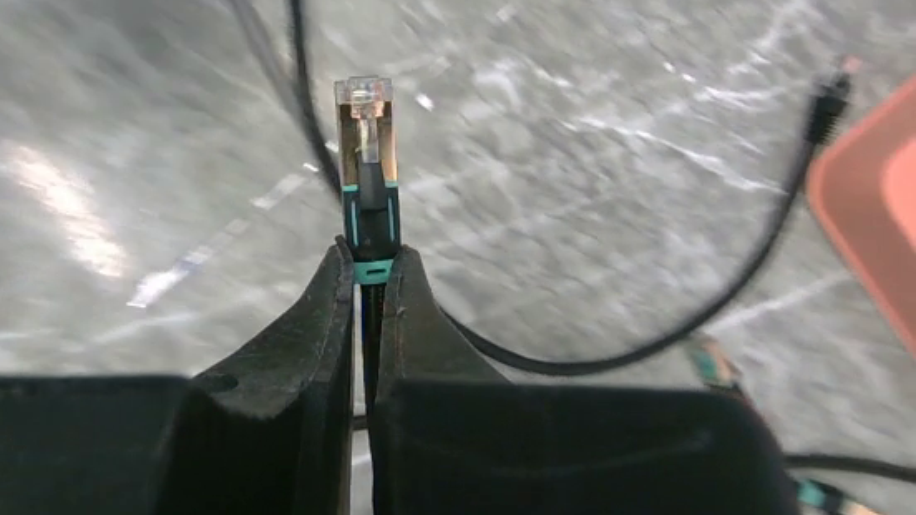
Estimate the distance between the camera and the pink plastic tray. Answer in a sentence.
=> The pink plastic tray sits 29.5 centimeters from the camera.
